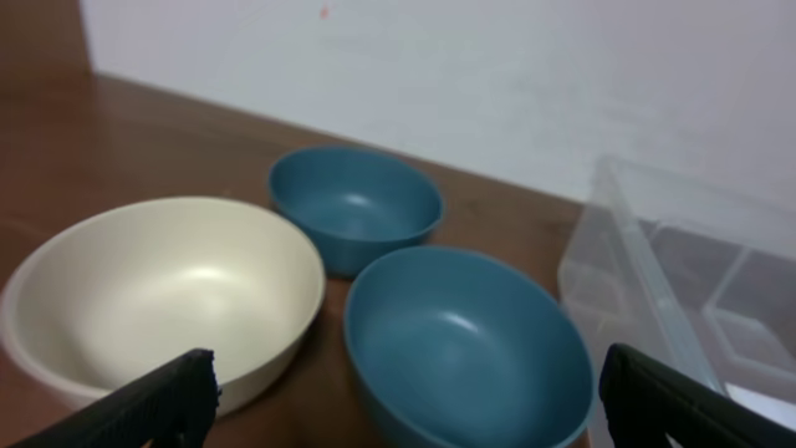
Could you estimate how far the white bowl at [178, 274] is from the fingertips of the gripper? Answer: My estimate: 28.0 cm.
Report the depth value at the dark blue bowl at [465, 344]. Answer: Maybe 33.1 cm.
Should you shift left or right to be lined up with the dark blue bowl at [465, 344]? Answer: I'm going with right.
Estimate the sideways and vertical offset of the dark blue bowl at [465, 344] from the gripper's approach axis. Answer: Shift 5.4 cm right and 16.1 cm down.
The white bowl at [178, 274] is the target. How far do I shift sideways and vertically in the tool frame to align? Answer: Move 17.4 cm left and 10.1 cm down.
